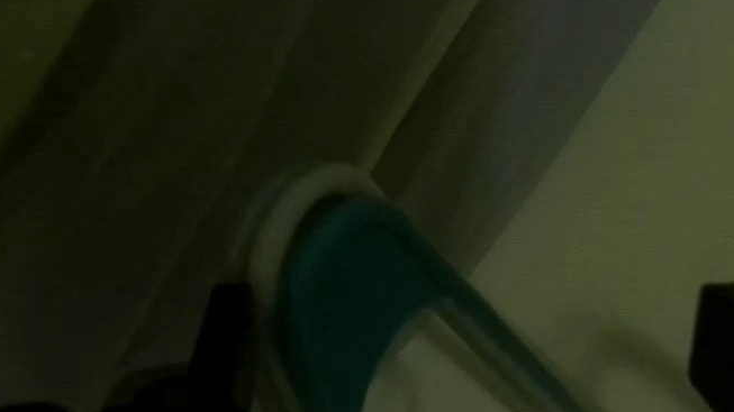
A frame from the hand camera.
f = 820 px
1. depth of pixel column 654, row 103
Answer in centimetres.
57.5
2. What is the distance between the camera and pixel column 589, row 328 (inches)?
21.1
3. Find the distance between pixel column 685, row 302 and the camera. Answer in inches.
21.1
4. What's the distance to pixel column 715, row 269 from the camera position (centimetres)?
54.1
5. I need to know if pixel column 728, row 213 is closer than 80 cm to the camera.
Yes.
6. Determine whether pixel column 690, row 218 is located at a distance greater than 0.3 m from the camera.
Yes.
